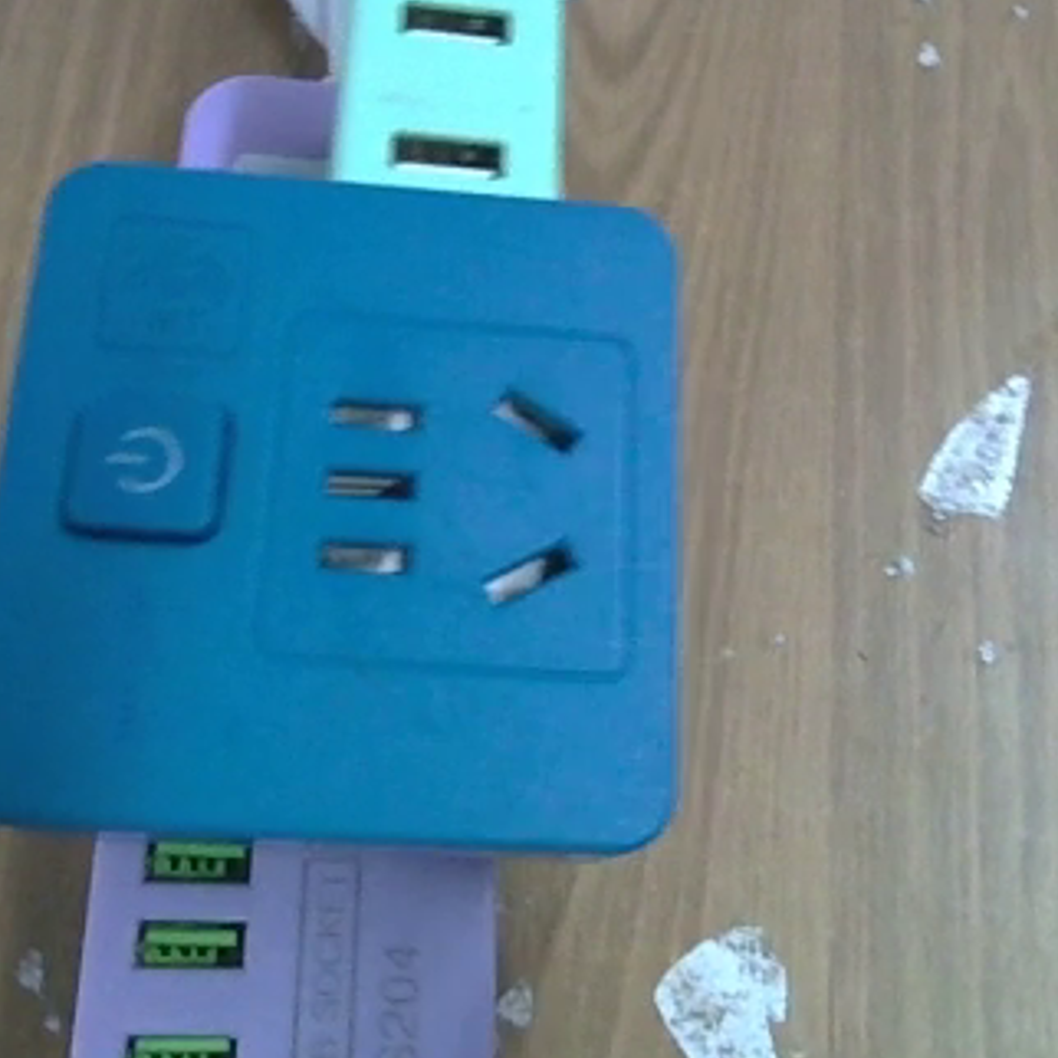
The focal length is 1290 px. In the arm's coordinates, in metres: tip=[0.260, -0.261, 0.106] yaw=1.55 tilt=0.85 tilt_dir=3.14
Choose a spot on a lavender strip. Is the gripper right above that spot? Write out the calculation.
Lavender strip: pixel (300, 1016)
Spot straight below the gripper: (520, 872)
Error right in the image ~ -0.024 m
Error up in the image ~ -0.011 m
Image right, in the arm's axes = (cos(yaw), sin(yaw)) = (cos(1.55), sin(1.55)) = (0.021, 1.000)
Image up, in the arm's axes = (-sin(yaw), cos(yaw)) = (-1.000, 0.021)
Move = error right * image right + error up * image up = -0.024 * (0.021, 1.000) + (-0.011) * (-1.000, 0.021) = (0.010, -0.024) m
New position = tip + move = (0.260, -0.261) + (0.010, -0.024) = (0.270, -0.285) m
Length of the move = sqrt(0.010**2 + (-0.024)**2) = 0.026 m
Lined up (within 0.02 m)? 0.026 >= 0.02, so no
